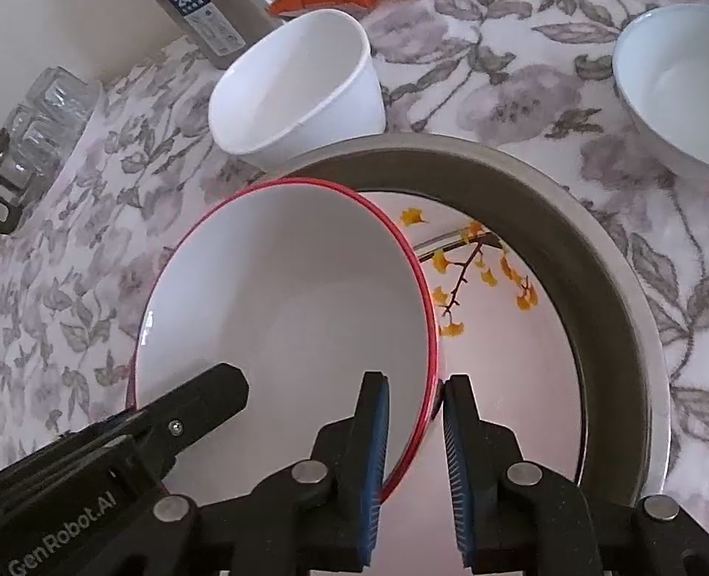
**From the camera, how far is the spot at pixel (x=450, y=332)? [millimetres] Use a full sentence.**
Looking through the camera, the spot at pixel (x=450, y=332) is about 174 mm away.

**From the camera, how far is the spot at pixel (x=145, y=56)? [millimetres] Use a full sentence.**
Looking through the camera, the spot at pixel (x=145, y=56) is about 556 mm away.

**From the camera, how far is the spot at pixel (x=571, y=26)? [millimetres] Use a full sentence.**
Looking through the camera, the spot at pixel (x=571, y=26) is about 239 mm away.

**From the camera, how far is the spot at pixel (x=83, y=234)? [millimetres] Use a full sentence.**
Looking through the camera, the spot at pixel (x=83, y=234) is about 424 mm away.

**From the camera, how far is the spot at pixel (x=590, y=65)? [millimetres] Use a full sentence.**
Looking through the camera, the spot at pixel (x=590, y=65) is about 222 mm away.

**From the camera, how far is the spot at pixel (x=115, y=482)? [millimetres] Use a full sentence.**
Looking through the camera, the spot at pixel (x=115, y=482) is about 87 mm away.

